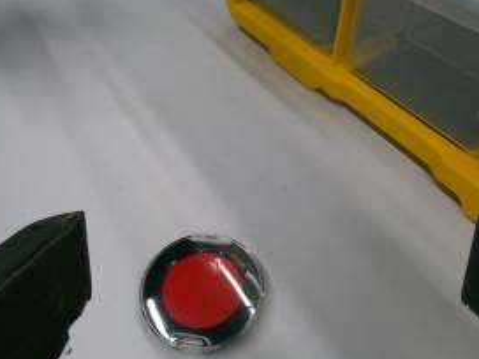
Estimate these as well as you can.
Question: The disc width?
Answer: 6.2cm

Question: Need depth of the disc from the camera.
Answer: 19.1cm

